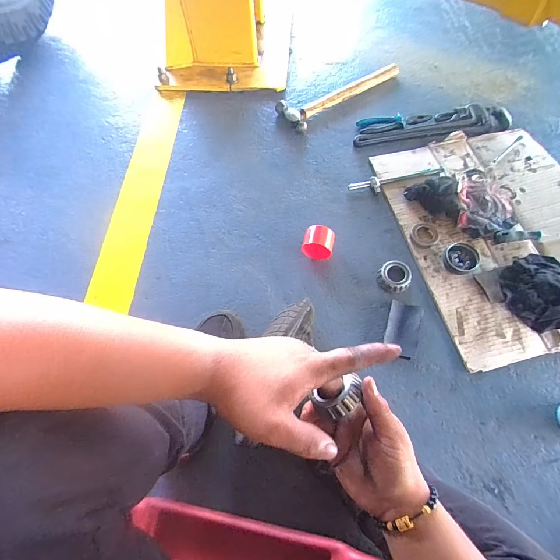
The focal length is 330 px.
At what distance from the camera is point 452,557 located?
0.980ft

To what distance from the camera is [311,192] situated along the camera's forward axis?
82.5 centimetres

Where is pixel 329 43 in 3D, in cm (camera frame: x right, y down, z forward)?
(16.2, -76.6, 108.4)

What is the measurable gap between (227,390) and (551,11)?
74.1 centimetres

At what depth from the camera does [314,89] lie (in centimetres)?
99.2

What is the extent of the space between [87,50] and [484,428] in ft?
4.943

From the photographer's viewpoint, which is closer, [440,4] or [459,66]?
[459,66]

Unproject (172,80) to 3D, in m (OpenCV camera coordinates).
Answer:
(-0.325, -0.600, 1.006)

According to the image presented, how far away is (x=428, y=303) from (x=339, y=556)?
0.470 meters

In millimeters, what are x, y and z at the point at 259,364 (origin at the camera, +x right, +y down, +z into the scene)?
(-16, 66, 262)

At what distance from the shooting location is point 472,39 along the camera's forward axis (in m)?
1.071

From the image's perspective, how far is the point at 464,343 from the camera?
662 millimetres

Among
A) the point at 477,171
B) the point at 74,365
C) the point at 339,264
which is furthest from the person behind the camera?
the point at 477,171

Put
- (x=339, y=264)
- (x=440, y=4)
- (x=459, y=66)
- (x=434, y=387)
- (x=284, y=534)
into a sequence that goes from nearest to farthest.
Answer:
(x=284, y=534), (x=434, y=387), (x=339, y=264), (x=459, y=66), (x=440, y=4)

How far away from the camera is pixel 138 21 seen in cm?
115.1

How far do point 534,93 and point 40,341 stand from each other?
4.250ft

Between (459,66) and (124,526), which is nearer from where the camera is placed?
(124,526)

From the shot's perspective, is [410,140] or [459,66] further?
[459,66]

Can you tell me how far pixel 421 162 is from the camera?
85.9cm

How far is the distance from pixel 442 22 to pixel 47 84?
1289 millimetres

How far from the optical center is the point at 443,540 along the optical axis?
0.993ft

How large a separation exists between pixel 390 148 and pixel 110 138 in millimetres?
762

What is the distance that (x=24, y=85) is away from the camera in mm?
1039
